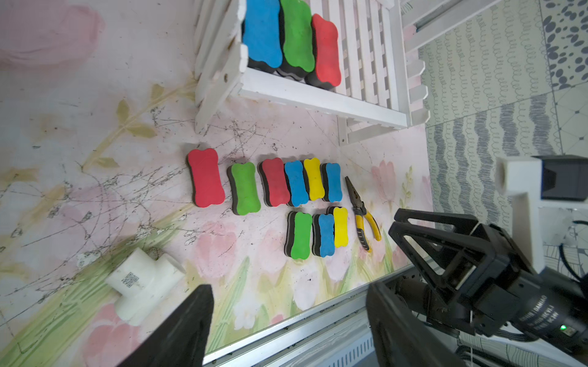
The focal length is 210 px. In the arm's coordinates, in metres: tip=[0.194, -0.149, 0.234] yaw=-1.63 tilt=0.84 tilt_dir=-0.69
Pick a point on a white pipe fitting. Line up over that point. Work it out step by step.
White pipe fitting: pixel (144, 279)
Going straight down, the gripper lands at: (200, 244)
Offset right in the picture: about -0.059 m
Offset up in the picture: about -0.026 m
Picture right, in the arm's axes = (cos(yaw), sin(yaw)) = (cos(-1.63), sin(-1.63)) = (-0.059, -0.998)
Picture up, in the arm's axes = (-sin(yaw), cos(yaw)) = (0.998, -0.059)
Move = offset right * picture right + offset up * picture up = -0.059 * (-0.059, -0.998) + (-0.026) * (0.998, -0.059) = (-0.022, 0.060) m
Target = tip + move = (0.194, -0.149) + (-0.022, 0.060) = (0.172, -0.089) m
Distance to move = sqrt((-0.022)^2 + 0.060^2) = 0.064 m
Lined up to begin with (within 0.02 m)? 0.064 >= 0.02, so no
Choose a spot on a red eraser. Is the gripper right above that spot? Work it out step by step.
Red eraser: pixel (203, 159)
Going straight down, the gripper lands at: (200, 244)
Offset right in the picture: about -0.008 m
Offset up in the picture: about 0.102 m
Picture right, in the arm's axes = (cos(yaw), sin(yaw)) = (cos(-1.63), sin(-1.63)) = (-0.059, -0.998)
Picture up, in the arm's axes = (-sin(yaw), cos(yaw)) = (0.998, -0.059)
Move = offset right * picture right + offset up * picture up = -0.008 * (-0.059, -0.998) + 0.102 * (0.998, -0.059) = (0.102, 0.002) m
Target = tip + move = (0.194, -0.149) + (0.102, 0.002) = (0.296, -0.147) m
Distance to move = sqrt(0.102^2 + 0.002^2) = 0.102 m
Lined up (within 0.02 m)? 0.102 >= 0.02, so no
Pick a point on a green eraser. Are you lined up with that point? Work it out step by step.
Green eraser: pixel (239, 172)
Going straight down, the gripper lands at: (200, 244)
Offset right in the picture: about 0.042 m
Offset up in the picture: about 0.092 m
Picture right, in the arm's axes = (cos(yaw), sin(yaw)) = (cos(-1.63), sin(-1.63)) = (-0.059, -0.998)
Picture up, in the arm's axes = (-sin(yaw), cos(yaw)) = (0.998, -0.059)
Move = offset right * picture right + offset up * picture up = 0.042 * (-0.059, -0.998) + 0.092 * (0.998, -0.059) = (0.089, -0.047) m
Target = tip + move = (0.194, -0.149) + (0.089, -0.047) = (0.283, -0.196) m
Distance to move = sqrt(0.089^2 + (-0.047)^2) = 0.101 m
Lined up (within 0.02 m)? 0.101 >= 0.02, so no
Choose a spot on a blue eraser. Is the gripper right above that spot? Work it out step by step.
Blue eraser: pixel (292, 167)
Going straight down, the gripper lands at: (200, 244)
Offset right in the picture: about 0.134 m
Offset up in the picture: about 0.111 m
Picture right, in the arm's axes = (cos(yaw), sin(yaw)) = (cos(-1.63), sin(-1.63)) = (-0.059, -0.998)
Picture up, in the arm's axes = (-sin(yaw), cos(yaw)) = (0.998, -0.059)
Move = offset right * picture right + offset up * picture up = 0.134 * (-0.059, -0.998) + 0.111 * (0.998, -0.059) = (0.103, -0.140) m
Target = tip + move = (0.194, -0.149) + (0.103, -0.140) = (0.297, -0.289) m
Distance to move = sqrt(0.103^2 + (-0.140)^2) = 0.174 m
Lined up (within 0.02 m)? 0.174 >= 0.02, so no
